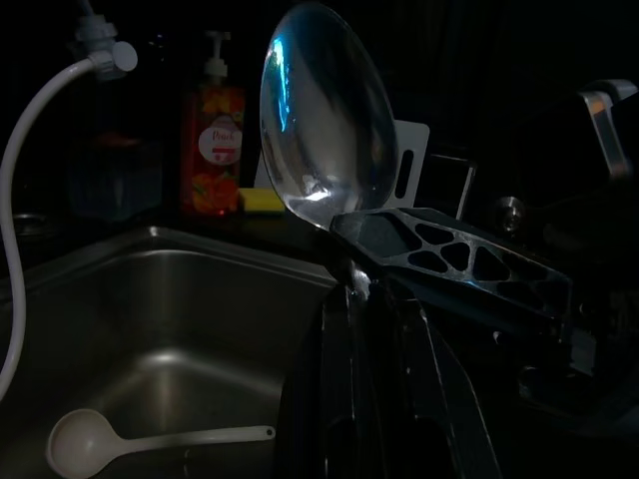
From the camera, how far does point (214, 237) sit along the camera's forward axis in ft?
1.834

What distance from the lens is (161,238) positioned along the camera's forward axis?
0.550 meters

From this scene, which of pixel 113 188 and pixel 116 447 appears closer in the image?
pixel 116 447

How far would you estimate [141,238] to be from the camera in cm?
53.3

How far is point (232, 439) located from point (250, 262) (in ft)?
0.704

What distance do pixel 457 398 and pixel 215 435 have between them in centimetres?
47.8

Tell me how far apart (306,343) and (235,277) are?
466mm

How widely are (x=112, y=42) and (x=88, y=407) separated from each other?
1.305 feet

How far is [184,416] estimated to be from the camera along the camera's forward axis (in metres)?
0.504

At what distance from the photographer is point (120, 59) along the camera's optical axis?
370 mm

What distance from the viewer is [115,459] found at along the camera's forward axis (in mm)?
434

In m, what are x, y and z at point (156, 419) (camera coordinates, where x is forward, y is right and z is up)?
(0.493, -0.202, -0.224)

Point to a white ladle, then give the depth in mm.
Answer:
(151, 439), 455 mm

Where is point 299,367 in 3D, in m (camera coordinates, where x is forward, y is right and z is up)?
(0.078, -0.004, -0.025)

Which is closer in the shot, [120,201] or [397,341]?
[397,341]

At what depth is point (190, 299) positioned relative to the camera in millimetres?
549

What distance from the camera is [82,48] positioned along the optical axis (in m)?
0.371

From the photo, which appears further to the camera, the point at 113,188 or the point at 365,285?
the point at 113,188
